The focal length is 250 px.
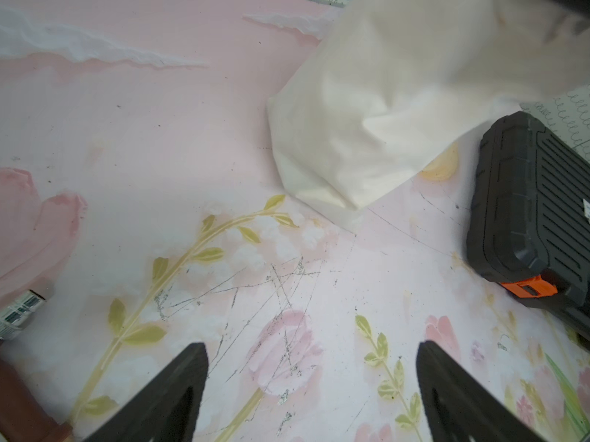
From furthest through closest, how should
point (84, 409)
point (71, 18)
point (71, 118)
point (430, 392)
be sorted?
point (71, 18) → point (71, 118) → point (84, 409) → point (430, 392)

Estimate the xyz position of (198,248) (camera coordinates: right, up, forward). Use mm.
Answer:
(-94, -25, 254)

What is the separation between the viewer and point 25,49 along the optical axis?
0.870ft

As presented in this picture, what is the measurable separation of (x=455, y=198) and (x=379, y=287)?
0.676 ft

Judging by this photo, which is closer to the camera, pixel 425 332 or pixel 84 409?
pixel 84 409

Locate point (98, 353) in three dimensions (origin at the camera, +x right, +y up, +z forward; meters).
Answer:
(-0.155, -0.098, 0.210)

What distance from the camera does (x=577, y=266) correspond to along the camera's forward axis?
0.979 ft

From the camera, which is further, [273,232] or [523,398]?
[523,398]

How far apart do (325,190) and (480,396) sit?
0.21m

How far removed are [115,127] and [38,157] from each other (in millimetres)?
66

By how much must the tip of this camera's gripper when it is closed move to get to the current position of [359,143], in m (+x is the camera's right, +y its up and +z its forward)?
(0.044, 0.105, 0.094)

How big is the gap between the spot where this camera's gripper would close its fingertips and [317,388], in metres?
0.18

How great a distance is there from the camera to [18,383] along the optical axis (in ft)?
0.61

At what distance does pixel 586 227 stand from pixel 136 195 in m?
0.58

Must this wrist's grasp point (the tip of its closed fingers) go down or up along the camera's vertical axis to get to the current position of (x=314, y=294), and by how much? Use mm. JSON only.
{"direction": "down", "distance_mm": 27}

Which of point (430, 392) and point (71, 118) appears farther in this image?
point (71, 118)

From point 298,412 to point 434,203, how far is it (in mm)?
311

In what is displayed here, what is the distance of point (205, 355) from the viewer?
3.90 inches

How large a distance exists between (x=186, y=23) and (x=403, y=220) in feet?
1.25

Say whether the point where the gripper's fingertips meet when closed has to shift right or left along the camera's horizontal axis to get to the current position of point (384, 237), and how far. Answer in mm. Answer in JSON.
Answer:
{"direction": "right", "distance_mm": 111}

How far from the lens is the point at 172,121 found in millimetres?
286

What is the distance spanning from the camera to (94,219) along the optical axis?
0.779 ft

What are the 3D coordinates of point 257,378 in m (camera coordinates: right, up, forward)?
(-0.033, -0.135, 0.234)

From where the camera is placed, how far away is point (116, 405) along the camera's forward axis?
0.20 m

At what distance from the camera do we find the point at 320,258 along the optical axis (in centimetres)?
28.6

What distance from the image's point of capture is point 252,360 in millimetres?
237

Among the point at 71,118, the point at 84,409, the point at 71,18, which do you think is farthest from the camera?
the point at 71,18
